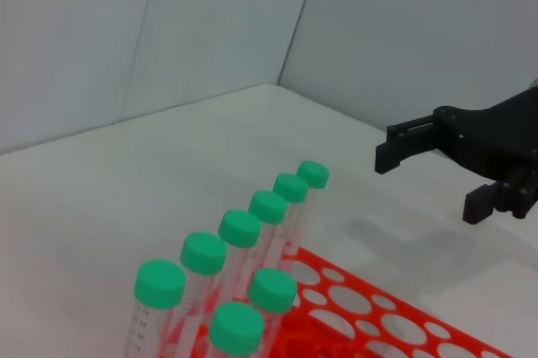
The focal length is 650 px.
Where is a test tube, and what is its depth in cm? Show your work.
Pixel: (236, 332)
Edge pixels: (209, 338), (255, 348)
Span in pixels = √((255 − 209)² + (348 − 338)²) = 47 px
Physical span ≈ 1.9 cm
Depth = focal length × physical span / span in pixels = 650 × 1.9 / 47 = 26.3 cm
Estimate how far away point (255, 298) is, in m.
0.307
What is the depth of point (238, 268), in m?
0.347
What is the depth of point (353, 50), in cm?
97.1
